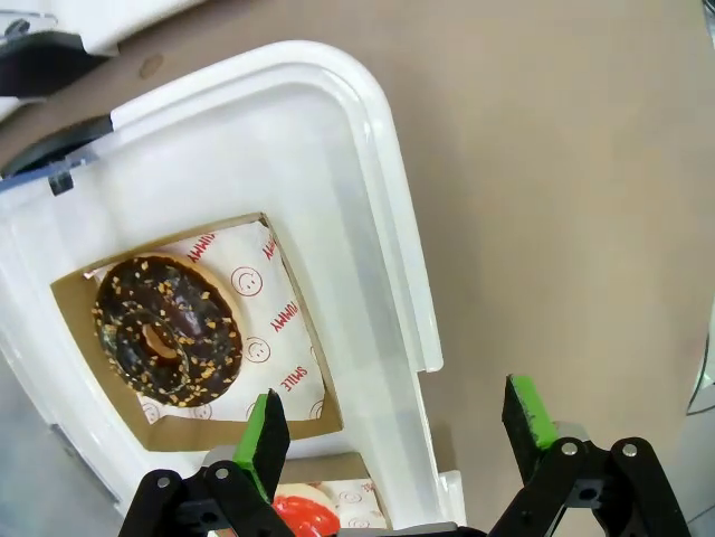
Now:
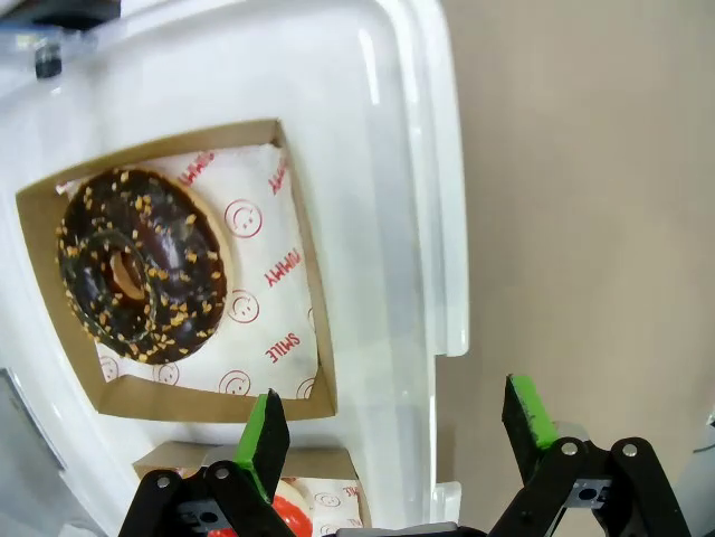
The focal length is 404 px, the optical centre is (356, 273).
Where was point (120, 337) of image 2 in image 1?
[161, 390]
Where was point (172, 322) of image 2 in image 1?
[203, 376]
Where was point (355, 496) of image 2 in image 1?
[372, 491]
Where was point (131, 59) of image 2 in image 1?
[129, 162]
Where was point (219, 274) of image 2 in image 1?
[235, 333]
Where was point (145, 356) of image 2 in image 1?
[184, 402]
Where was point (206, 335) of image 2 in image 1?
[231, 380]
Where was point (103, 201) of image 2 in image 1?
[130, 288]
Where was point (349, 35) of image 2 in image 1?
[308, 122]
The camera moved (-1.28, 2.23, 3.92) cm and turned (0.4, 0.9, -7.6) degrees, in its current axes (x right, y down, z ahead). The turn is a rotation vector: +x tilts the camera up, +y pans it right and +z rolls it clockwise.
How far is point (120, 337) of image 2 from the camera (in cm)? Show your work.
Same point in image 1: (161, 390)
Lens distortion: too large to triangulate
Depth by eye ≈ 16.1 cm
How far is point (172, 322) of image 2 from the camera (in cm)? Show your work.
Same point in image 1: (203, 376)
Lens distortion: too large to triangulate
Depth by eye ≈ 15.5 cm
